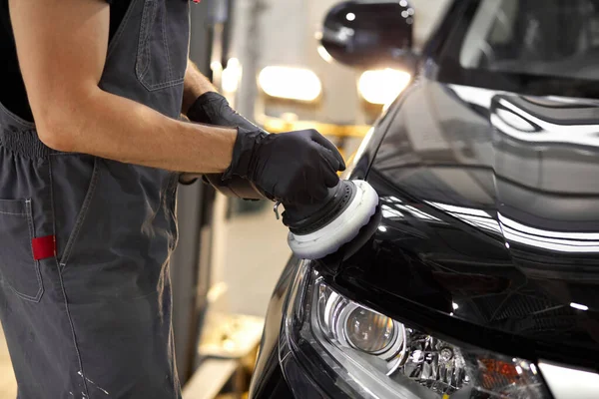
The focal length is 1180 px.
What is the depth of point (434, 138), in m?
1.926
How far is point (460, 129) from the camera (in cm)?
196.5
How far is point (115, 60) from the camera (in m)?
1.745
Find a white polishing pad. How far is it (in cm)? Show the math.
Pixel: (337, 226)
Opposite edges: (299, 256), (377, 195)
Span in the image = √((377 − 299)² + (256 − 195)²) = 99 px
True span ≈ 14.5 cm
Depth = focal length × true span ÷ span in the image = 1180 × 14.5 ÷ 99 = 172.8 cm
